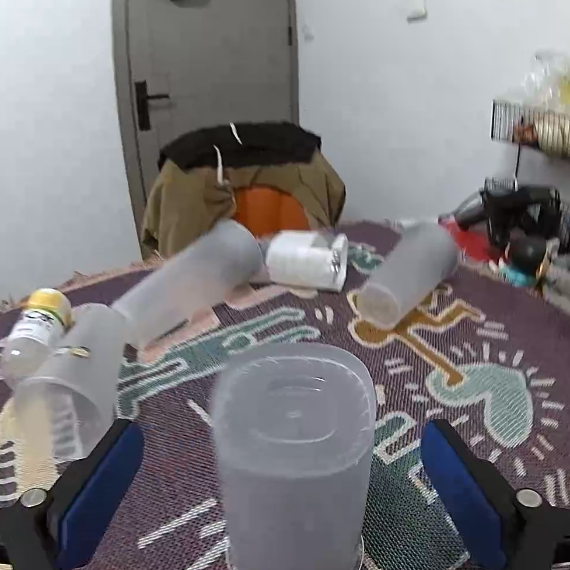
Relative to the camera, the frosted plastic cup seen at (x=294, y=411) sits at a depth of 11.2 centimetres.
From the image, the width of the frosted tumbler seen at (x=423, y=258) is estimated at 6.5 centimetres.
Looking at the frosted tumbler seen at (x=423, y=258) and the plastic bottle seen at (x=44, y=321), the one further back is the frosted tumbler.
